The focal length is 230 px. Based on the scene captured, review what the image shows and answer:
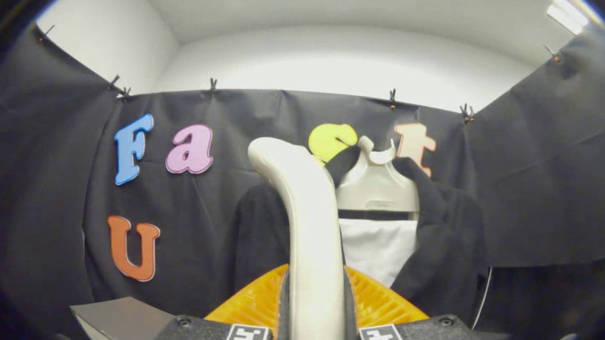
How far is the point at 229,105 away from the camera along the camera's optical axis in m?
0.902

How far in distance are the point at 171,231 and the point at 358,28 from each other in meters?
1.657

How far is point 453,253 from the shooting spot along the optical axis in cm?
25.8

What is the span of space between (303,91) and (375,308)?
0.973 meters

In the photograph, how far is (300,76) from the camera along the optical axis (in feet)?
3.375

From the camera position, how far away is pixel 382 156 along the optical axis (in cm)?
36.3

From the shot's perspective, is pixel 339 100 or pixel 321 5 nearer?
pixel 339 100

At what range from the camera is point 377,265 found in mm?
263

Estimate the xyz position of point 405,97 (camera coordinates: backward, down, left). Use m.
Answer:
(-0.928, -0.387, -0.464)

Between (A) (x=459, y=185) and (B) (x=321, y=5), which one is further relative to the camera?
(B) (x=321, y=5)

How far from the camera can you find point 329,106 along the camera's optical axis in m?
0.901

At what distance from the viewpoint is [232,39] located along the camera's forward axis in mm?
1278

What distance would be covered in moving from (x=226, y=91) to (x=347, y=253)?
3.059 ft

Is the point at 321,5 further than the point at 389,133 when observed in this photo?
Yes

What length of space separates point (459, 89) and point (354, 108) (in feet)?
2.165

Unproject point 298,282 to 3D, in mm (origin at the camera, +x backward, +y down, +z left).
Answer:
(-100, 63, 3)

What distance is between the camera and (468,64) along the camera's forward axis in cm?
101.6
